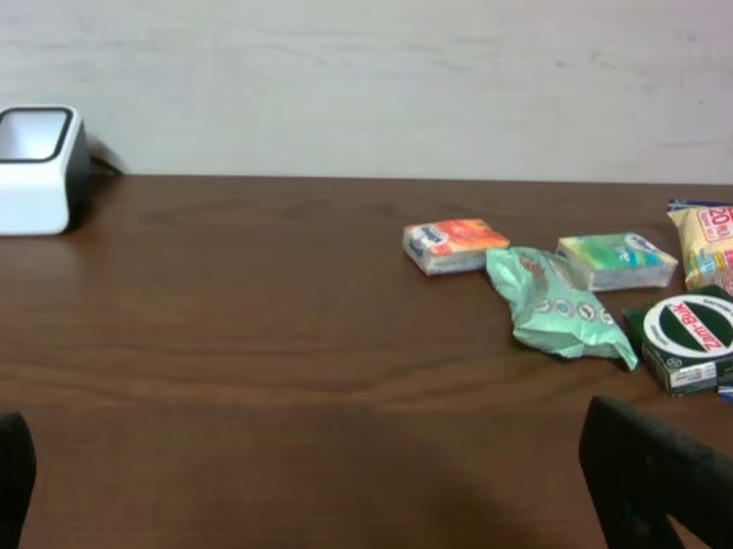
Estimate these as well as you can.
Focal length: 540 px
The side offset from the fingertips to the orange packet seen at column 454, row 243 works out to one hundred twenty-eight millimetres to the right.
The side offset from the fingertips to the green packet seen at column 566, row 308 works out to one hundred seventy-eight millimetres to the right.
The side offset from the fingertips to the scanner seen at column 25, row 166 works out to two hundred thirty-one millimetres to the left.
The side offset from the fingertips to the round label seen at column 707, row 336 works out to two hundred fifty-nine millimetres to the right.
Counting only the direction the gripper points, the scanner seen at column 25, row 166 is ahead of the jaw tips by three hundred sixty-nine millimetres.
